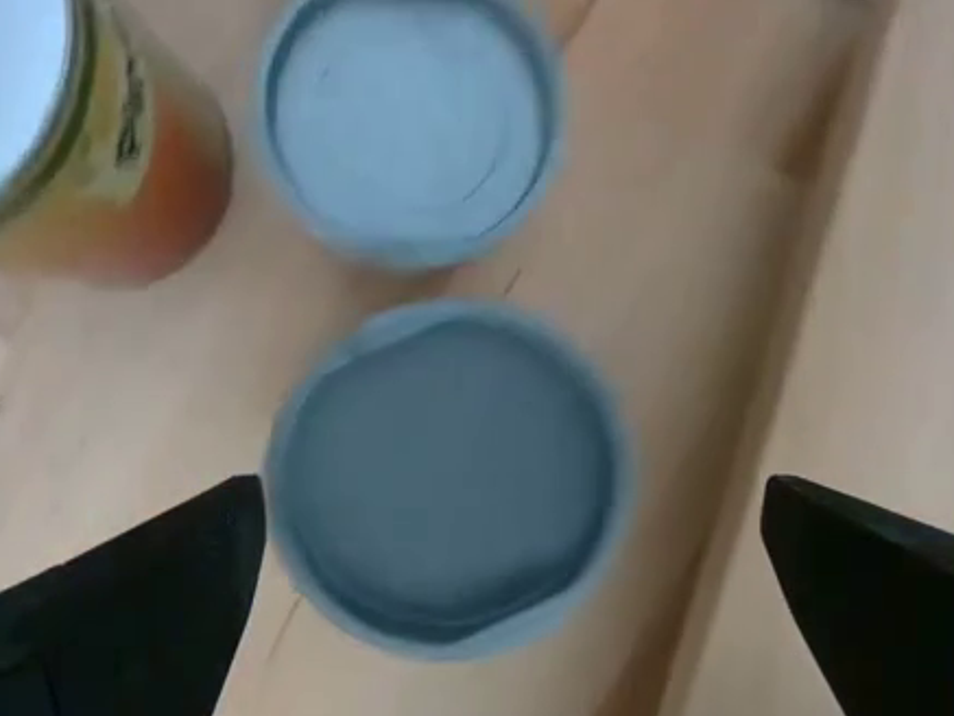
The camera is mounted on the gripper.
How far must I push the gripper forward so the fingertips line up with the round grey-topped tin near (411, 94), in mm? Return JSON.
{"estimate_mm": 67}
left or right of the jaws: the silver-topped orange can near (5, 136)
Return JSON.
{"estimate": "left"}
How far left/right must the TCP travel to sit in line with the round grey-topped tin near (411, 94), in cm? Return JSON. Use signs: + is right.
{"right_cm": -2.1}
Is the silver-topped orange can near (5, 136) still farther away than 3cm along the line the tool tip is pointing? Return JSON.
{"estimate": false}
